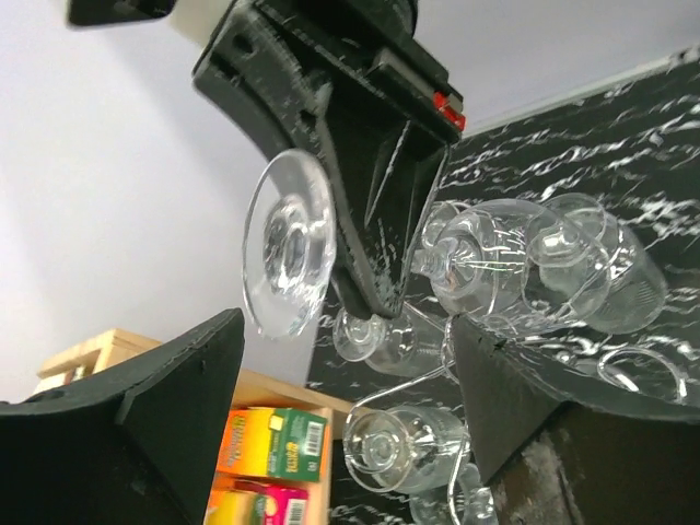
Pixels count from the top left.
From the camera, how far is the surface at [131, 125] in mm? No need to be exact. 667 mm.
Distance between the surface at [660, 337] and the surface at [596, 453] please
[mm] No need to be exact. 570 mm.
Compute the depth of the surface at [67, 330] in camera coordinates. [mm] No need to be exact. 556 mm.
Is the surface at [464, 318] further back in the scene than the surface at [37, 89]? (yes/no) No.
